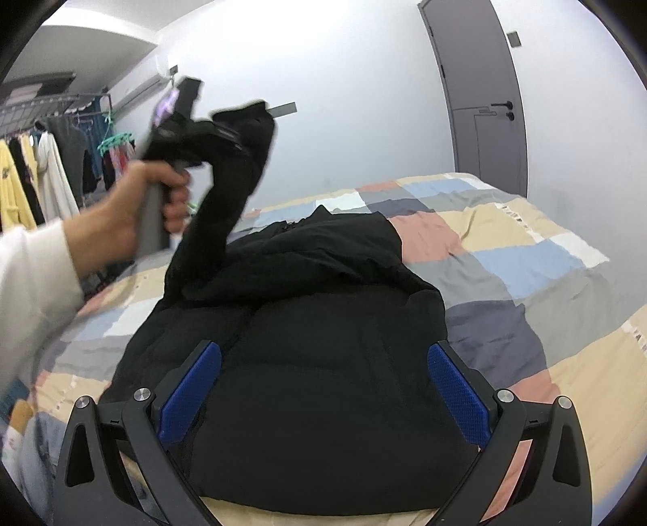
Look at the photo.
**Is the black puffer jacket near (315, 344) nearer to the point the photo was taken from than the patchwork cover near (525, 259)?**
yes

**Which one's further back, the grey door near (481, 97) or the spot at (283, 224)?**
the grey door near (481, 97)

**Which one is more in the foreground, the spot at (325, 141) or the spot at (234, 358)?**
the spot at (234, 358)

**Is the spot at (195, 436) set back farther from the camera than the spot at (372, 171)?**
no

